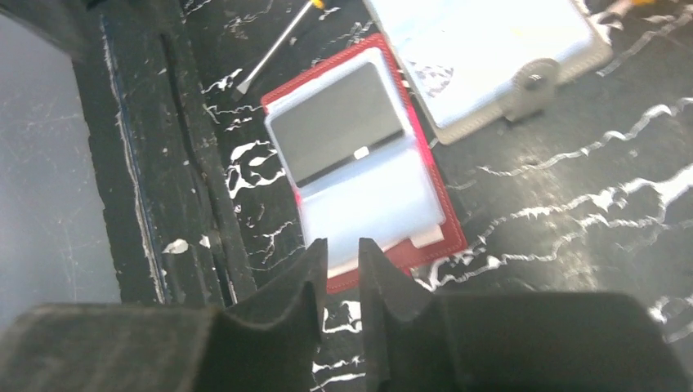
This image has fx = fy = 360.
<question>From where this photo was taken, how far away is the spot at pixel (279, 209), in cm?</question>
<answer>27.6 centimeters.</answer>
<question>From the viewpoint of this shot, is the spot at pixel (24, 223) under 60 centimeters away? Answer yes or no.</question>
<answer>Yes.</answer>
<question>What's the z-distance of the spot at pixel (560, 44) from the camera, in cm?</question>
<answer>19.6 centimeters.</answer>
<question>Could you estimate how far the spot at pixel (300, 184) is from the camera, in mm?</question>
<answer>253 millimeters.</answer>
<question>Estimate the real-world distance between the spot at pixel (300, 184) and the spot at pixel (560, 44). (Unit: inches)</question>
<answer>7.1 inches.</answer>
